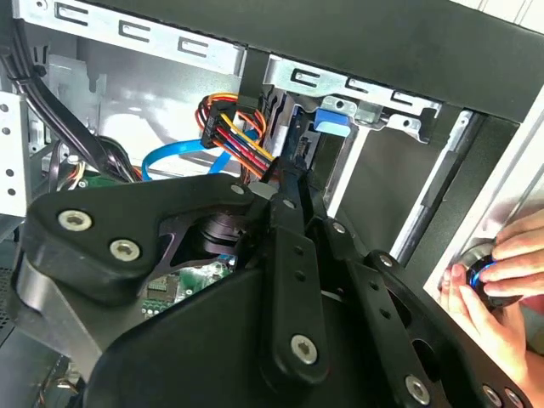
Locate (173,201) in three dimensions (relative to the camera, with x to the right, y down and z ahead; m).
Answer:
(-0.026, 0.000, 0.091)

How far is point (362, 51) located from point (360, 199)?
0.171m

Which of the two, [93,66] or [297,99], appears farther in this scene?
[93,66]

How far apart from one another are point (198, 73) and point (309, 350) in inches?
10.98

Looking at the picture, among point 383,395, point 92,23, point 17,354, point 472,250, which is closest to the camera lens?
point 383,395

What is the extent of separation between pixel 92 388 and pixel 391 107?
0.487 feet

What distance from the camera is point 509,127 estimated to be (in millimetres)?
155

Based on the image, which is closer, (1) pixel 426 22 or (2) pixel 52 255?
(2) pixel 52 255

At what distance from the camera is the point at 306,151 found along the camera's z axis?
0.572ft

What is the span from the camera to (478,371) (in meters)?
0.082

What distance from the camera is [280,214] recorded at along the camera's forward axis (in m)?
0.112

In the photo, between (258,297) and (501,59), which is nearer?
(258,297)

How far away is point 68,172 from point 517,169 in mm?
454

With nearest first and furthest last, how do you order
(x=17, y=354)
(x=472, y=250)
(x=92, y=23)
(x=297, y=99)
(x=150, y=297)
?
(x=92, y=23)
(x=297, y=99)
(x=17, y=354)
(x=150, y=297)
(x=472, y=250)

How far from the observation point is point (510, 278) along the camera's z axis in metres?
0.373

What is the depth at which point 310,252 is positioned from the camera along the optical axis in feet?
0.306

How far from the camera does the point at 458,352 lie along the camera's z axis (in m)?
0.086

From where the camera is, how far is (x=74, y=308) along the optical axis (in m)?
0.064

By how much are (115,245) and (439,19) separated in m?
0.143

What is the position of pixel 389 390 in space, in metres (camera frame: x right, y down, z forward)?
(0.022, 0.035, 0.062)

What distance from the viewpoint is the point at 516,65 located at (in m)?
0.143

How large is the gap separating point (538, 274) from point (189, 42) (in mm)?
414

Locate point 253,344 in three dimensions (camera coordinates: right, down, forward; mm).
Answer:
(-3, 28, 67)
